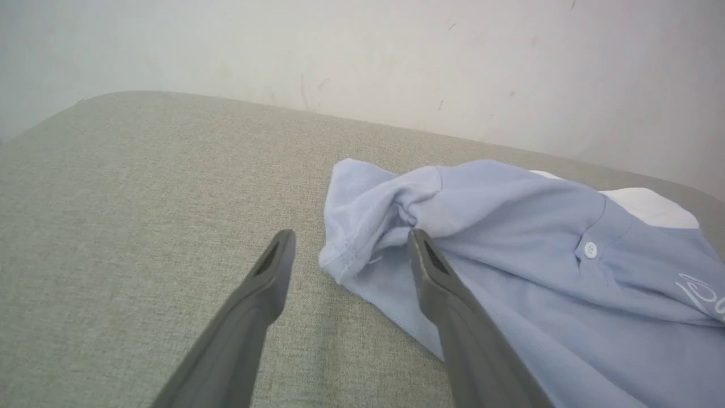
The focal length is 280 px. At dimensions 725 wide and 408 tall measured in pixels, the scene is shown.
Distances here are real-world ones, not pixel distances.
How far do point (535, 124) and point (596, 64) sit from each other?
0.454 feet

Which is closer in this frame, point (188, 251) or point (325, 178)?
point (188, 251)

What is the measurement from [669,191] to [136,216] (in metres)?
0.642

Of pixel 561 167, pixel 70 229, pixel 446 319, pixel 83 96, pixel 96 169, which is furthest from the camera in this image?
pixel 83 96

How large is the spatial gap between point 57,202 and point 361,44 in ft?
1.467

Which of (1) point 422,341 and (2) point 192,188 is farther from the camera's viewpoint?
(2) point 192,188

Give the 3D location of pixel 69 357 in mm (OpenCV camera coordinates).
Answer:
(-146, 81, 132)

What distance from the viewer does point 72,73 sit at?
52.0 cm

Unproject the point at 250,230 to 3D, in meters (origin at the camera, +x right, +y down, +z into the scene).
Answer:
(-0.079, 0.024, 0.201)

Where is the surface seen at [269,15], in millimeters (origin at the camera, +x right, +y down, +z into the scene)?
(-148, -298, 453)

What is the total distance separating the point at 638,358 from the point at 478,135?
481mm

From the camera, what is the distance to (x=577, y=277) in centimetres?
20.0

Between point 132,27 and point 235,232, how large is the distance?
20.33 inches

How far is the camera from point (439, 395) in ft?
0.474

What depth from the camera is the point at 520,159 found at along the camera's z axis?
37.3 centimetres

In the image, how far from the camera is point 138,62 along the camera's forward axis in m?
0.506

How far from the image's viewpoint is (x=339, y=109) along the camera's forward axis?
557mm

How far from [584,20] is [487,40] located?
6.15 inches

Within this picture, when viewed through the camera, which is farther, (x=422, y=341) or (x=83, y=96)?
(x=83, y=96)

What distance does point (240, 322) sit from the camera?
6.4 cm

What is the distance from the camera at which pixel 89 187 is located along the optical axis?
21.5 cm

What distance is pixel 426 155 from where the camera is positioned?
1.085 feet

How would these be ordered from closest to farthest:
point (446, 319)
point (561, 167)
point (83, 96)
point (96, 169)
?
1. point (446, 319)
2. point (96, 169)
3. point (561, 167)
4. point (83, 96)
